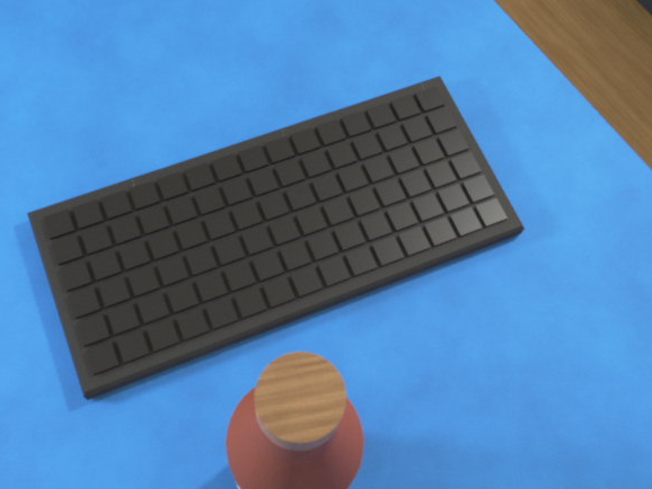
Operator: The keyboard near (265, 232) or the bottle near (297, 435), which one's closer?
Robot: the bottle
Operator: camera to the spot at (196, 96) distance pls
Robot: approximately 56.8cm
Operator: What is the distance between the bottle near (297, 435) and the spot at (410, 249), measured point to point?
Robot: approximately 27.5cm
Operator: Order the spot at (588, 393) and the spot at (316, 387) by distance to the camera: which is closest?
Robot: the spot at (316, 387)
